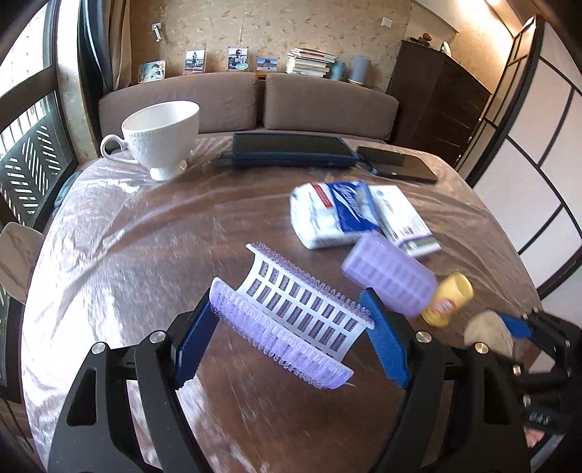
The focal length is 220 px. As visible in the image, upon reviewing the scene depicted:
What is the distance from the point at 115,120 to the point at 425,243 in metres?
1.398

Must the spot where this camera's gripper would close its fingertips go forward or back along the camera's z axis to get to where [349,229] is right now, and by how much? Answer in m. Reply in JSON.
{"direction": "forward", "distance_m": 0.045}

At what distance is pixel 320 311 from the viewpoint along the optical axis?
0.092 metres

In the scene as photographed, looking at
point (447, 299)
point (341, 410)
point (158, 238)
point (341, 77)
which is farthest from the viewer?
point (341, 77)

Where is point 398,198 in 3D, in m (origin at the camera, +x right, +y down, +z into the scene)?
(0.123, -0.043, 0.223)

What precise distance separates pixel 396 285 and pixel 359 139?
1425 millimetres

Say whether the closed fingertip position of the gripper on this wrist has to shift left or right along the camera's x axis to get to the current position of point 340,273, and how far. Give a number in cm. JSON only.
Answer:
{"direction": "right", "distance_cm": 4.1}

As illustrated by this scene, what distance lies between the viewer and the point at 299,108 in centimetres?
112.5

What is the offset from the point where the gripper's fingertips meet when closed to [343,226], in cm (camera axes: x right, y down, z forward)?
(4.5, -4.4, 4.6)

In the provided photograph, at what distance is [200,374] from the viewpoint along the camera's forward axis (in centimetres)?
10.9

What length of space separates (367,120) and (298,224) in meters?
1.406

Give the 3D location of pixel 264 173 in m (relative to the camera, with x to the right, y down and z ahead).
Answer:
(-0.025, -0.069, 0.235)

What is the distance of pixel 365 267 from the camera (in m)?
0.148

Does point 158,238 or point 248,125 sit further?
point 248,125

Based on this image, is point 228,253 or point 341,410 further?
point 228,253

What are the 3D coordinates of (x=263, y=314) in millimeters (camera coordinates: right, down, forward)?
(-9, 30, 82)

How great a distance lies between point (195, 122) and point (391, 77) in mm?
1810

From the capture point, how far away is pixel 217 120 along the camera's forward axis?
104.8 centimetres

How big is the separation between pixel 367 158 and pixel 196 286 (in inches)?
10.54

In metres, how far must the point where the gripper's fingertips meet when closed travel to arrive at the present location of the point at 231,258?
0.057

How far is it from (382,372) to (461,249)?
191 mm

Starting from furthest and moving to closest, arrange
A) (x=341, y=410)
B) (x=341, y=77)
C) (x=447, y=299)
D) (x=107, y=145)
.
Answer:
(x=341, y=77)
(x=107, y=145)
(x=447, y=299)
(x=341, y=410)

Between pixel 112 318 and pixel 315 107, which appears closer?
pixel 112 318

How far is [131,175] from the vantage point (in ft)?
0.680

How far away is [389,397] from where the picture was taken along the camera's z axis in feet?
0.367

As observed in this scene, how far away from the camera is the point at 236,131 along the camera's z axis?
3.738 feet

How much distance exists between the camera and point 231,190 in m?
0.211
